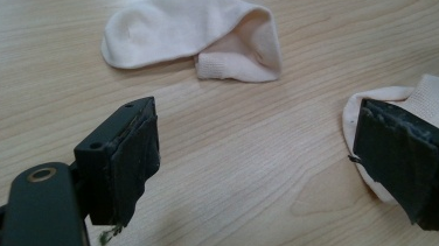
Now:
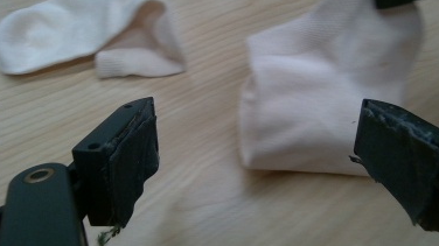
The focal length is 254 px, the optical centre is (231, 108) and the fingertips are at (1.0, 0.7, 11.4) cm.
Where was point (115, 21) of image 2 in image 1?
[216, 26]
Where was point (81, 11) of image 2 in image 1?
[177, 13]
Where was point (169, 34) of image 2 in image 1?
[270, 42]
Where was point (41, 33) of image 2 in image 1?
[141, 31]
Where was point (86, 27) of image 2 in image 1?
[185, 29]
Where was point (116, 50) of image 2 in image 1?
[215, 53]
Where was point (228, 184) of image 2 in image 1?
[339, 193]
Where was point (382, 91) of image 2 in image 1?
out of view
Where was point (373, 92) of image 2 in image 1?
out of view
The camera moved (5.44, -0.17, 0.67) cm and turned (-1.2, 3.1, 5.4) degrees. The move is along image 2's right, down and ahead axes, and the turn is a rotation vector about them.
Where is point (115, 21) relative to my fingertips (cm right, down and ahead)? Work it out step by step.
In image 1: (216, 26)
Lens distortion: small
With the camera's turn undone = (216, 26) rotated by (1.2, -3.1, -5.4) degrees = (194, 22)
Parallax in x = 194 - 115 = 79 px
Pixels from centre = 194 - 231 = -37 px
Depth = (focal length * move right - pixels from centre * move ahead) / parallax = (254 * 5.44 - (-37) * 0.67) / 79 = (1381.76 - (-24.79)) / 79 = 1406.55 / 79 = 17.8 cm
Right of the camera = (x - centre x) * depth / focal length = (115 - 231) * 17.8 / 254 = -8.1 cm
Down from the camera = (y - centre y) * depth / focal length = (21 - 108) * 17.8 / 254 = -6.1 cm
From the fingertips = (right, down, depth) - fingertips = (-8.1, -6.1, 17.8) - (1.0, 0.7, 11.4) = (-9.1, -6.8, 6.4) cm
If I closed now, would that point be between the fingertips? no
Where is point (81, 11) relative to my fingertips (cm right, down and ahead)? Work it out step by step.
In image 1: (177, 13)
Lens distortion: small
With the camera's turn undone = (177, 13) rotated by (1.2, -3.1, -5.4) degrees = (153, 12)
Parallax in x = 153 - 81 = 72 px
Pixels from centre = 153 - 231 = -78 px
Depth = (focal length * move right - pixels from centre * move ahead) / parallax = (254 * 5.44 - (-78) * 0.67) / 72 = (1381.76 - (-52.26)) / 72 = 1434.02 / 72 = 19.9 cm
Right of the camera: about -11.9 cm
Down from the camera: about -7.7 cm
From the fingertips = (right, down, depth) - fingertips = (-11.9, -7.7, 19.9) - (1.0, 0.7, 11.4) = (-12.9, -8.4, 8.5) cm
If I closed now, would that point be between the fingertips? no
